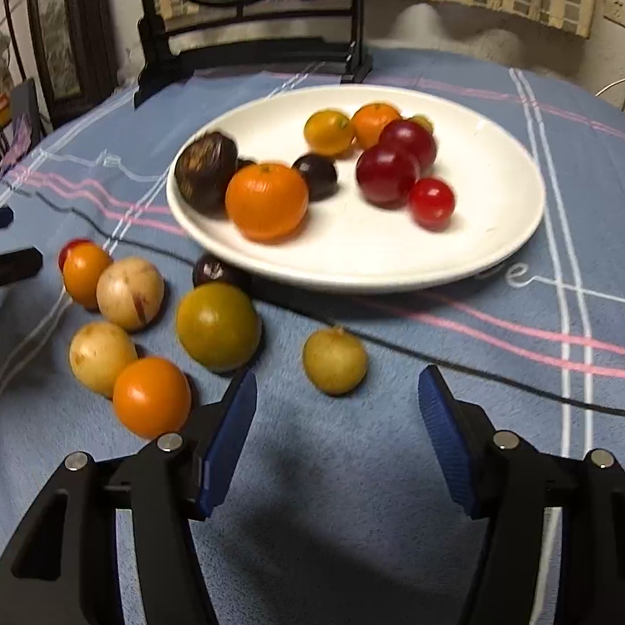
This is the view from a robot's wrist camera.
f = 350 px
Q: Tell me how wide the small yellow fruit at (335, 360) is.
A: around 0.028 metres
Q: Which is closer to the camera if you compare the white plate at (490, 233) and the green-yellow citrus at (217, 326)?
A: the green-yellow citrus
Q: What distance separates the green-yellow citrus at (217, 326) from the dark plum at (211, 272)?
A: around 0.039 metres
